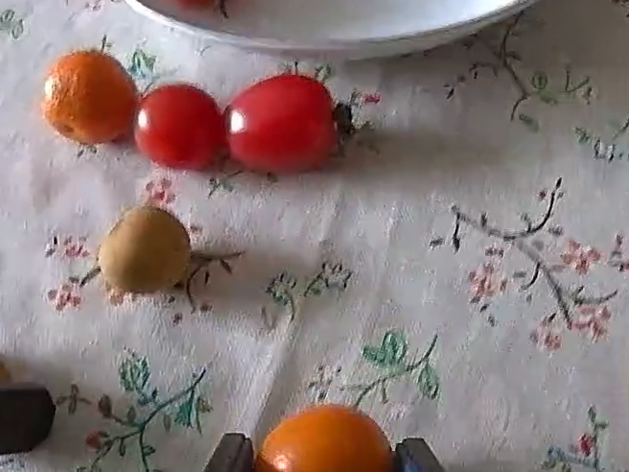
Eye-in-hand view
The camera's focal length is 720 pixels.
(1) If the camera focused exactly on the small orange @ [326, 463], would the small tan round fruit @ [146, 256] be blurred because it lies in front of the focus or behind the focus?
Solution: behind the focus
(2) From the camera's view, does putting your hand on the right side of the small orange @ [326, 463] and pushing move the small orange @ [326, 463] toward the small tan round fruit @ [146, 256]?
Solution: yes
(3) Sweeping a ruler's edge bottom-to-top across the picture, which object does it meet first, the small orange @ [326, 463] or the small tan round fruit @ [146, 256]?
Solution: the small orange
(4) After a 90-degree counterclockwise rotation of the image, is the small tan round fruit @ [146, 256] positioned below or above the small orange @ [326, 463]?
Solution: below
